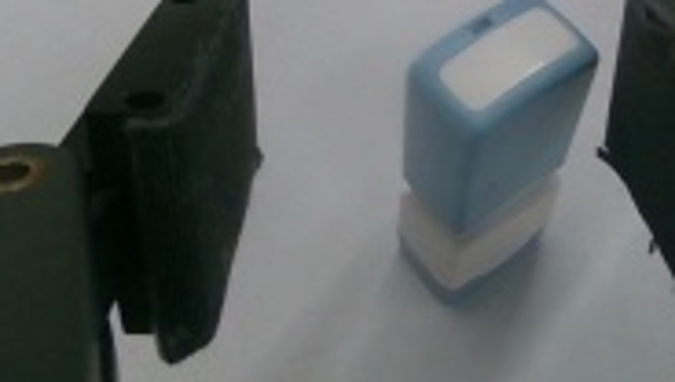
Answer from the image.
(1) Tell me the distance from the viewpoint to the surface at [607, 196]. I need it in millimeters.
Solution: 153 mm.
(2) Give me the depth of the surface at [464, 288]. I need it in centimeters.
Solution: 14.7 cm.
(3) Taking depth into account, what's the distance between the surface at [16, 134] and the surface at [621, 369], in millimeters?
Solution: 126 mm.
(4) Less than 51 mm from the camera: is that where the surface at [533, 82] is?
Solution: No.
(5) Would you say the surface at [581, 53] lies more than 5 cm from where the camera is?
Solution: Yes.
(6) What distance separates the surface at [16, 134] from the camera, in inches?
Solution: 6.6 in.
